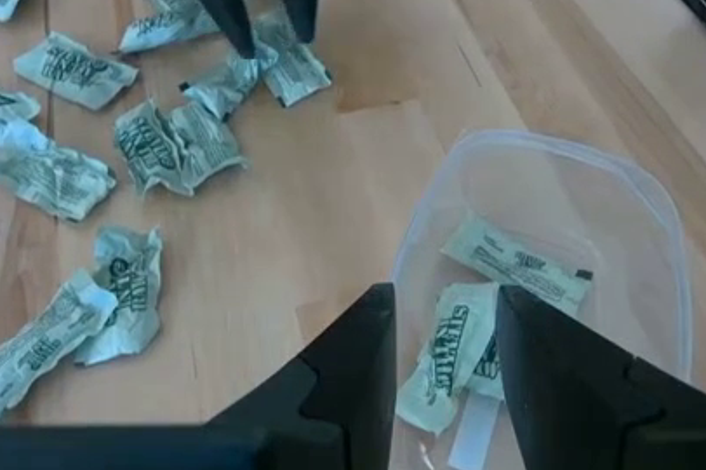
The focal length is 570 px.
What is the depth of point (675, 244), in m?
0.25
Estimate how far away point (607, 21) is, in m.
0.33
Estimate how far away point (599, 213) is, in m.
0.26
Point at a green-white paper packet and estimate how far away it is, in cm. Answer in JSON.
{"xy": [23, 359], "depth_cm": 20.0}
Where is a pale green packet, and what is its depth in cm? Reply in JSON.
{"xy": [452, 352], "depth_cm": 19.8}
